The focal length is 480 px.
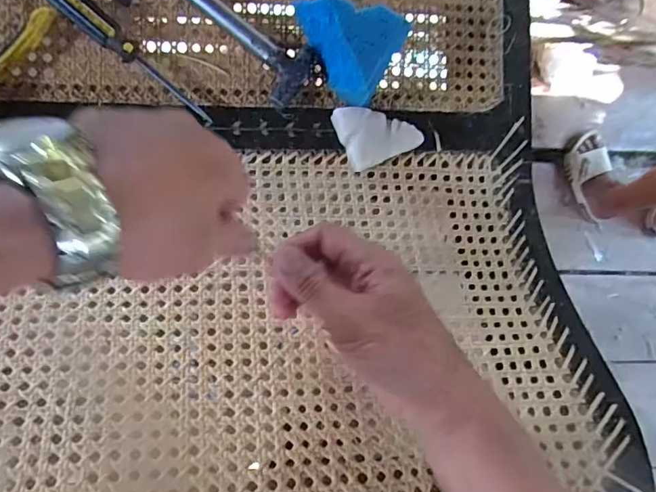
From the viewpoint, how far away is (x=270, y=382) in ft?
1.144

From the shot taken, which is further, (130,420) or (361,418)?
(361,418)

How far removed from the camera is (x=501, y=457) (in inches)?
10.26

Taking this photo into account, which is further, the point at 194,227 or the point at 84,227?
the point at 194,227

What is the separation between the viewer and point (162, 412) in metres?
0.323

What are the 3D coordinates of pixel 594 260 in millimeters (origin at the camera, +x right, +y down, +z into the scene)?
(723, 41, 1373)

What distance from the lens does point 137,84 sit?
416 mm

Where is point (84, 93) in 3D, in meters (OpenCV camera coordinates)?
(-0.216, -0.135, 0.406)

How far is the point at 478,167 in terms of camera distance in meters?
0.487

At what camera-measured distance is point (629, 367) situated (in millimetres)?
1385

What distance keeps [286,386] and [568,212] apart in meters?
1.266

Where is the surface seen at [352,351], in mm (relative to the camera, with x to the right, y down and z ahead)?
(13, 59, 269)

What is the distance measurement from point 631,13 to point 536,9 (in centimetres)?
28.9

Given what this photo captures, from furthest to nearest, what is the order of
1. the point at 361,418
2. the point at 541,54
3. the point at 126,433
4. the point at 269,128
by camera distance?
1. the point at 541,54
2. the point at 269,128
3. the point at 361,418
4. the point at 126,433

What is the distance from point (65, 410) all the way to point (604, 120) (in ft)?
4.944

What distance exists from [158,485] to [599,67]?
4.793ft

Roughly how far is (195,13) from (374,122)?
0.624 feet

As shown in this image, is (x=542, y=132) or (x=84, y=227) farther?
(x=542, y=132)

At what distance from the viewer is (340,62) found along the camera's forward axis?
0.422 meters

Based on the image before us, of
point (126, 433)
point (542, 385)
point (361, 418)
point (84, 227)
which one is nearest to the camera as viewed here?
point (84, 227)

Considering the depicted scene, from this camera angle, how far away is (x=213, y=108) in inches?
16.97

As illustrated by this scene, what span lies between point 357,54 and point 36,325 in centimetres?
33.1

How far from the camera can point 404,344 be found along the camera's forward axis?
10.42 inches
